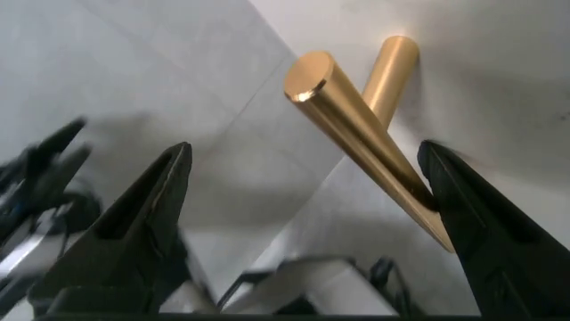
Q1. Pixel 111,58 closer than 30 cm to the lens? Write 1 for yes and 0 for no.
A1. 0

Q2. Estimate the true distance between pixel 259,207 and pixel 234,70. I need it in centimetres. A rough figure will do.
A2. The distance is about 39 cm.

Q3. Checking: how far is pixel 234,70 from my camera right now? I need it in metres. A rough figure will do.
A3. It's roughly 0.55 m from the lens.

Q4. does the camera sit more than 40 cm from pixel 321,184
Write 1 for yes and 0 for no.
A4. 1

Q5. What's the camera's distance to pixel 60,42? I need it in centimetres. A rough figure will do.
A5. I'd say 43 cm.

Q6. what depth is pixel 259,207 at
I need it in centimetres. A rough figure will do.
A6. Roughly 80 cm from the viewpoint.

